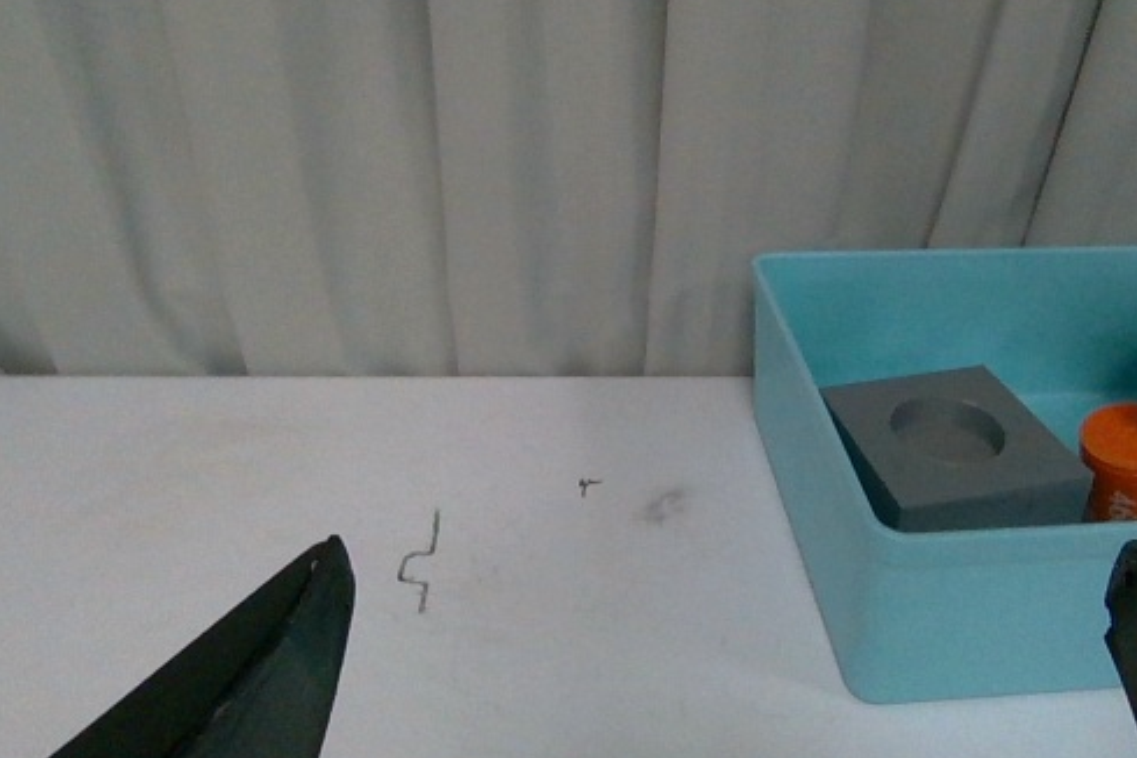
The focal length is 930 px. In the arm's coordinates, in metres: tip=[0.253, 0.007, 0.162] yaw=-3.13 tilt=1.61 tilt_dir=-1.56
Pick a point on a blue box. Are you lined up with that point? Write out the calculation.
Blue box: pixel (977, 633)
Where the gripper would land, going straight down: below the picture
Offset right in the picture ~ 0.137 m
Offset up in the picture ~ 0.190 m
Picture right, in the arm's axes = (cos(yaw), sin(yaw)) = (cos(-3.13), sin(-3.13)) = (-1.000, -0.012)
Picture up, in the arm's axes = (-sin(yaw), cos(yaw)) = (0.012, -1.000)
Move = offset right * picture right + offset up * picture up = 0.137 * (-1.000, -0.012) + 0.190 * (0.012, -1.000) = (-0.135, -0.192) m
Target = tip + move = (0.253, 0.007) + (-0.135, -0.192) = (0.118, -0.185) m
Length of the move = sqrt((-0.135)**2 + (-0.192)**2) = 0.235 m
Lined up (within 0.02 m)? 0.235 >= 0.02, so no
